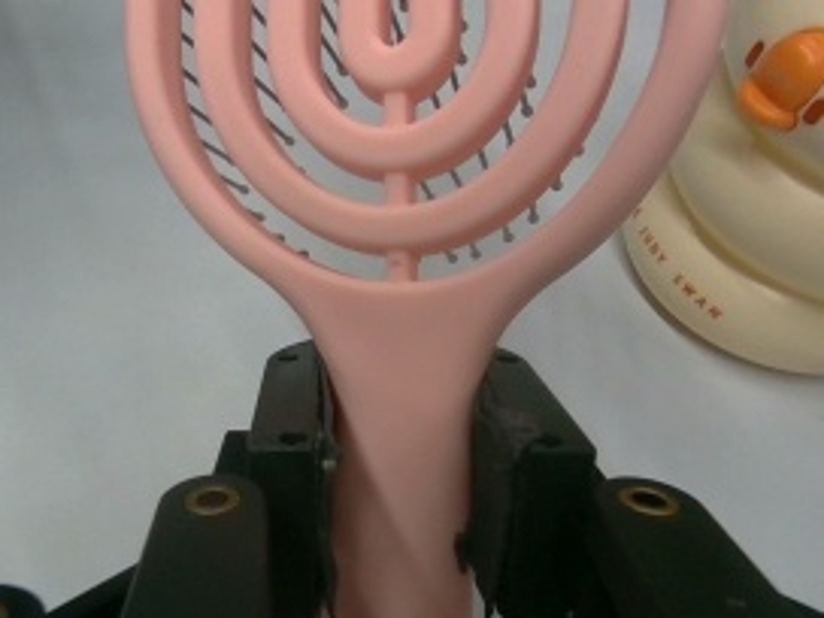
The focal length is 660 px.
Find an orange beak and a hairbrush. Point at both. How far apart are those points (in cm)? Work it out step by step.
Orange beak: pixel (792, 68), depth ≈ 14.9 cm
Hairbrush: pixel (404, 89), depth ≈ 8.1 cm
Gap in the image plane ≈ 10.2 cm
Depth gap = 14.9 − 8.1 = 6.8 cm
Distance = √(gap in the image plane² + depth gap²) = √(10.2² + 6.8²) = 12.3 cm
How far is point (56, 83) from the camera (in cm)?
26.6
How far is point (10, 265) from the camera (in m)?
0.215
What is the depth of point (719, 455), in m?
0.192
